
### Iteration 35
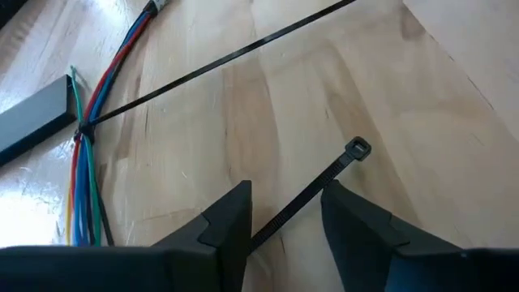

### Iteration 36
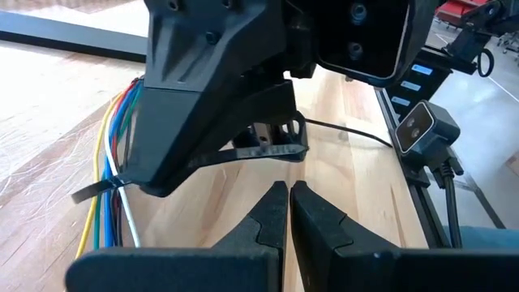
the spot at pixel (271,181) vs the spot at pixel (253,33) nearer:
spot at pixel (253,33)
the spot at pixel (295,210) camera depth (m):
0.09
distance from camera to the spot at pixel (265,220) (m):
0.07
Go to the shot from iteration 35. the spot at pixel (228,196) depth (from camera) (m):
0.09
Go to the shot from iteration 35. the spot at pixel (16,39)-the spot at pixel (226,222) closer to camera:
spot at pixel (226,222)
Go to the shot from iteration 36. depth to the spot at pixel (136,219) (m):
0.15
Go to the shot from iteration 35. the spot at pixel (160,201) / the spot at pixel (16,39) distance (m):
0.31
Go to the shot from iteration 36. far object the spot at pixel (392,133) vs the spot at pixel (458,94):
spot at pixel (458,94)
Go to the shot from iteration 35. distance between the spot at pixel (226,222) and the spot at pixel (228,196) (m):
0.02
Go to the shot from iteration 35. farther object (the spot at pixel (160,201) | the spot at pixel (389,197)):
spot at pixel (160,201)
